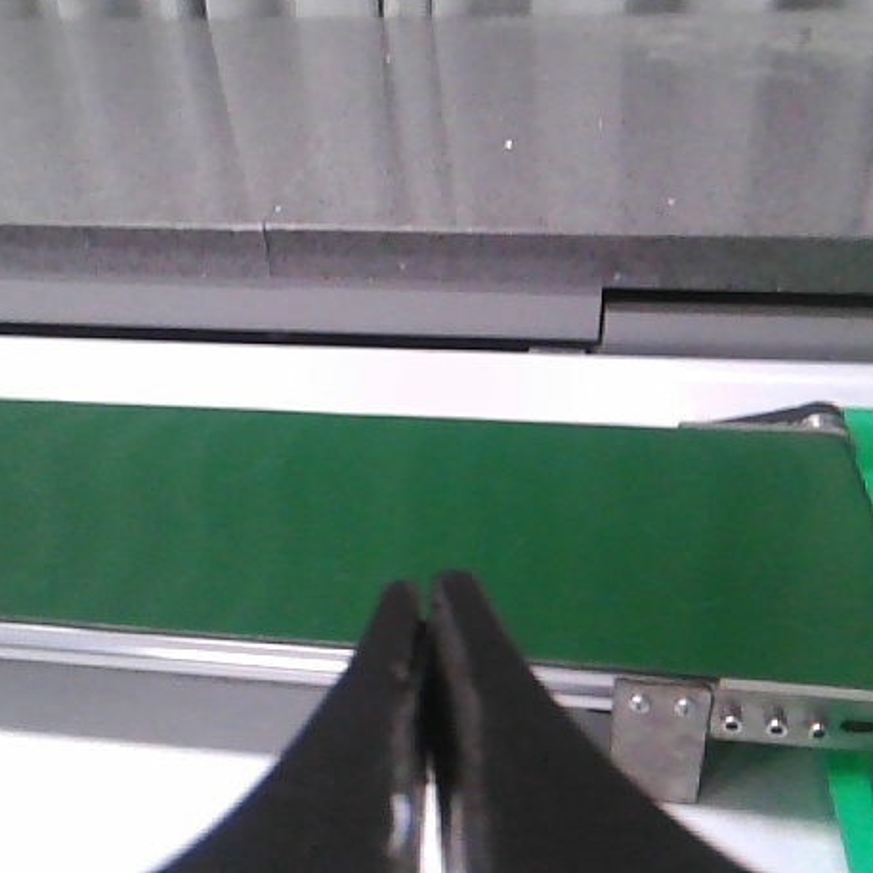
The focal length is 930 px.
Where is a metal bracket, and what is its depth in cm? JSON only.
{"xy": [661, 715], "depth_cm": 32.7}
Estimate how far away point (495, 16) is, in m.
0.96
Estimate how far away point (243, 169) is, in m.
0.65
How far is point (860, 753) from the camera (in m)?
0.33
